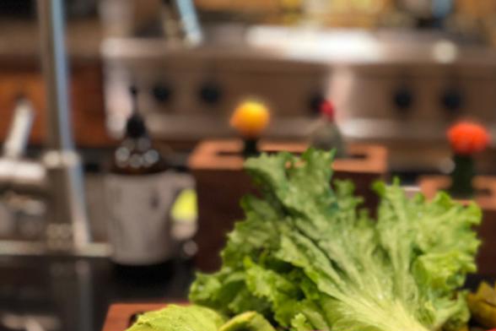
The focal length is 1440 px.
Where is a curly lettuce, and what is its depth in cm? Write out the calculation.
Pixel: (344, 258)
Endpoints: (228, 238), (473, 271)
Size in the image = sqrt((473 - 228)^2 + (271 - 238)^2) = 247 px
Actual size: about 16.0 cm
Distance = focal length * actual size / size in the image = 1440 * 16.0 / 247 = 93.3 cm
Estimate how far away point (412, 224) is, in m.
0.96
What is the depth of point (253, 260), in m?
0.94
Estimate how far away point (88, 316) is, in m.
1.11
